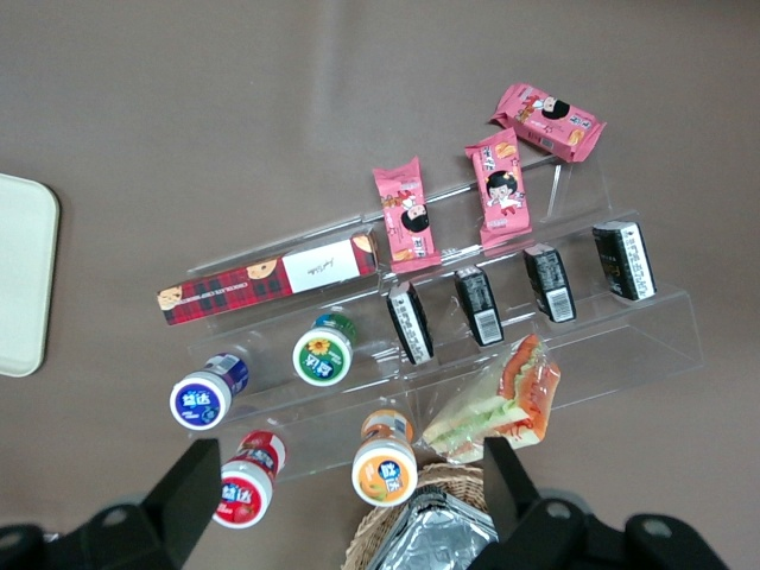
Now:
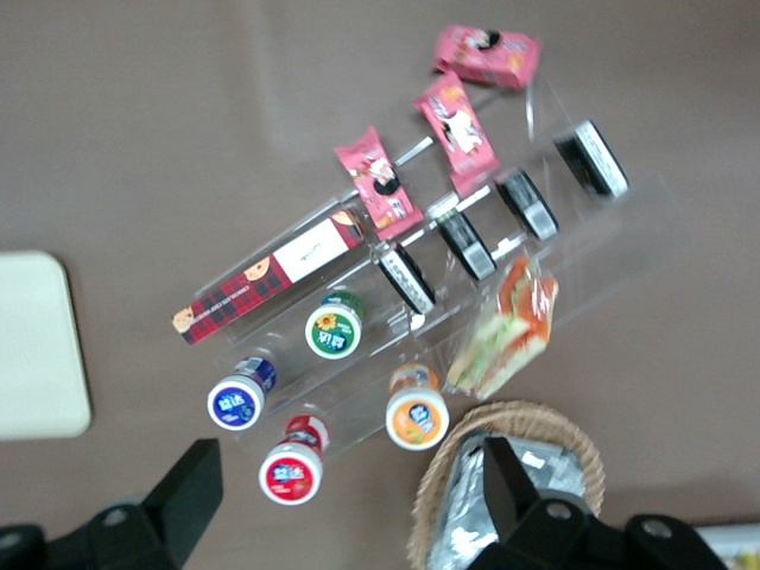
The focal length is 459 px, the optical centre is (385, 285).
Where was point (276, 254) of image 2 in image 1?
[284, 260]
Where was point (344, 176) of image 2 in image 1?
[374, 197]
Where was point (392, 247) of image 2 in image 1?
[404, 287]
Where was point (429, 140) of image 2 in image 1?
[467, 186]
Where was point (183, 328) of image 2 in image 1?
[167, 306]
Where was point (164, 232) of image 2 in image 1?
[174, 198]
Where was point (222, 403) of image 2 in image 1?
[186, 398]
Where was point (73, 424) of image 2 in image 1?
[18, 364]
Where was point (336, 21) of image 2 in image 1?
[410, 43]
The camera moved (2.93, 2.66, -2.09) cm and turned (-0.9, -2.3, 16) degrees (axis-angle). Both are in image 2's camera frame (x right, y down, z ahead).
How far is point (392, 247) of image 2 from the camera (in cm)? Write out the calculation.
Same point in image 1: (404, 287)
Lens distortion: small
Without the rotation = (404, 287) rotated by (0.9, 2.3, -16) degrees = (421, 272)
Shift in x = 421 - 392 = 29 px
Pixels from centre = 421 - 385 = 36 px
Depth = (focal length * move right - pixels from centre * move ahead) / shift = (459 * 2.93 - 36 * (-2.09)) / 29 = (1344.87 - (-75.24)) / 29 = 1420.11 / 29 = 49.0 cm
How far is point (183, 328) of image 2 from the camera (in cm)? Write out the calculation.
Same point in image 1: (167, 306)
Lens distortion: small
Without the rotation = (167, 306) rotated by (0.9, 2.3, -16) degrees = (202, 354)
Shift in y = 354 - 328 = 26 px
Pixels from centre = 354 - 285 = 69 px
Depth = (focal length * move down - pixels from centre * move ahead) / shift = (459 * 2.66 - 69 * (-2.09)) / 26 = (1220.94 - (-144.21)) / 26 = 1365.15 / 26 = 52.5 cm
